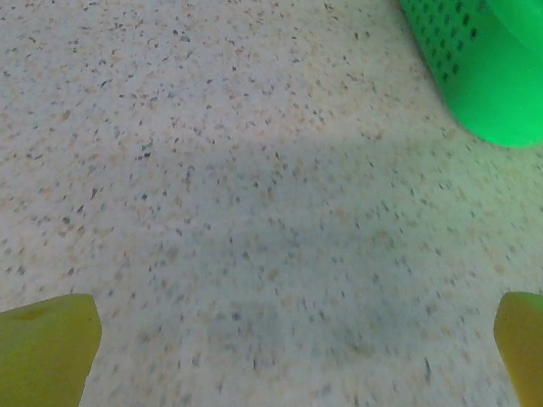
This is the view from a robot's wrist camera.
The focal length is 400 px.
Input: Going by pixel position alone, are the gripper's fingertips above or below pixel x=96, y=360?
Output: above
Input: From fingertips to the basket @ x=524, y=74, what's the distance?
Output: 124 millimeters
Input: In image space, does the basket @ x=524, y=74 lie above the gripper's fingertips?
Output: yes
